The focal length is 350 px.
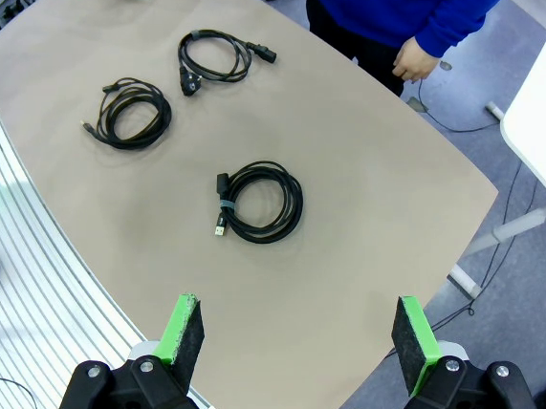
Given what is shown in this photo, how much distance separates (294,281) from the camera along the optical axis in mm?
497

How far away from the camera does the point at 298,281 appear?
49.7 centimetres

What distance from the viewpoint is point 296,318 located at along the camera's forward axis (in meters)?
0.479

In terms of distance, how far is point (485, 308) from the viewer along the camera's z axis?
1359mm

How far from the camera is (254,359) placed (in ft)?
1.502

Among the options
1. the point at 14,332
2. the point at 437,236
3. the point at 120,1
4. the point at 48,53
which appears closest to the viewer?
the point at 437,236

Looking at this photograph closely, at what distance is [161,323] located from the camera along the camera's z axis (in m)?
0.468

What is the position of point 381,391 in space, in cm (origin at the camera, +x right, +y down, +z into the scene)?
(45.5, 79.4, 127.3)

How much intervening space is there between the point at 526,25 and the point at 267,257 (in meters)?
3.088

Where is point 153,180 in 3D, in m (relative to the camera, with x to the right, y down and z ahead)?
(-0.194, -0.040, 0.539)

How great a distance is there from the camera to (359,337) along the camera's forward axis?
1.549 ft

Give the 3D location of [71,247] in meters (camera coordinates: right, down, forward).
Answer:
(-0.421, 0.085, 0.634)

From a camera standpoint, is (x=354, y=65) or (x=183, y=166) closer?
(x=183, y=166)

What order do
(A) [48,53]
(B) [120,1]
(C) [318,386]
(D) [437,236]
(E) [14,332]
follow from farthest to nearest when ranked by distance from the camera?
(B) [120,1]
(A) [48,53]
(E) [14,332]
(D) [437,236]
(C) [318,386]

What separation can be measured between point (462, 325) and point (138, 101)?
4.992 ft

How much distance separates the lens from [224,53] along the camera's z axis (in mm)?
630

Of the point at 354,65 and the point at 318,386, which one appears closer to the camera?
the point at 318,386

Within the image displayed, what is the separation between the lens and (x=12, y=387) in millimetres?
529

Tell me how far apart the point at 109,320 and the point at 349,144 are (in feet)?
1.822

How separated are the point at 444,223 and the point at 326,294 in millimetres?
238

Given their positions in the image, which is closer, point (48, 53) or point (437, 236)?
point (437, 236)

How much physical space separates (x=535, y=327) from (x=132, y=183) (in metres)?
1.867

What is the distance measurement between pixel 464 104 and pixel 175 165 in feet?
5.879
